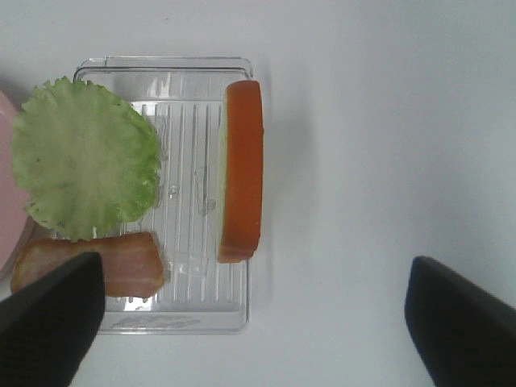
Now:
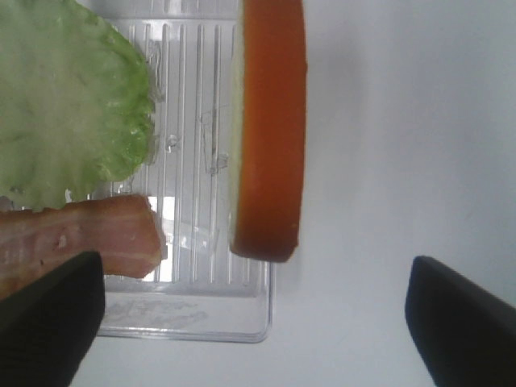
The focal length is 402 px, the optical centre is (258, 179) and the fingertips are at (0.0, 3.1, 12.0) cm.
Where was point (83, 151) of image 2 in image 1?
[106, 198]
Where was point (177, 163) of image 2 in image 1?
[177, 206]
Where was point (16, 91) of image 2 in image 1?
[64, 152]
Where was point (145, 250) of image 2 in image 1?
[151, 275]
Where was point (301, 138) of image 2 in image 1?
[260, 173]
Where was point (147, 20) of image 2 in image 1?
[156, 102]
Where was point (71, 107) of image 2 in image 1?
[100, 165]
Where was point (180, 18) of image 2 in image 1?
[181, 100]
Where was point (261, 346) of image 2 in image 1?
[241, 337]
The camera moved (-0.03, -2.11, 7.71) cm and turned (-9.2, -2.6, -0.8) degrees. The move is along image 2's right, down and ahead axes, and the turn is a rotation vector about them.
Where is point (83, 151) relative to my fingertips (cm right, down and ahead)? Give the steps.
Match in image 1: (106, 198)
Lens distortion: small
With the camera's turn undone = (106, 198) rotated by (9.2, 2.6, 0.8) degrees = (126, 131)
Disparity in x = 126 - 83 = 43 px
Pixels from centre = 126 - 258 = -132 px
Depth = (focal length × move right - pixels from centre × move ahead) / disparity = (402 × (-0.03) - (-132) × 7.71) / 43 = (-12.06 - (-1017.72)) / 43 = 1005.66 / 43 = 23.4 cm
Right of the camera = (x - centre x) × depth / focal length = (83 - 258) × 23.4 / 402 = -10.2 cm
Down from the camera = (y - centre y) × depth / focal length = (151 - 179) × 23.4 / 402 = -1.6 cm
Offset = (right, down, depth) - fingertips = (-10.2, -1.6, 23.4) - (0.0, 3.1, 12.0) = (-10.2, -4.7, 11.4) cm
If I closed now, would that point be between the fingertips? no
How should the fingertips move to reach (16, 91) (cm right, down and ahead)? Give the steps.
Match in image 1: (64, 152)
Lens distortion: small
With the camera's turn undone = (64, 152) rotated by (9.2, 2.6, 0.8) degrees = (83, 85)
Disparity in x = 83 - 16 = 67 px
Pixels from centre = 83 - 258 = -175 px
Depth = (focal length × move right - pixels from centre × move ahead) / disparity = (402 × (-0.03) - (-175) × 7.71) / 67 = (-12.06 - (-1349.25)) / 67 = 1337.19 / 67 = 20.0 cm
Right of the camera ≈ -11.9 cm
Down from the camera ≈ -4.3 cm
Offset = (right, down, depth) - fingertips = (-11.9, -4.3, 20.0) - (0.0, 3.1, 12.0) = (-11.9, -7.4, 8.0) cm
If I closed now, would that point be between the fingertips? no
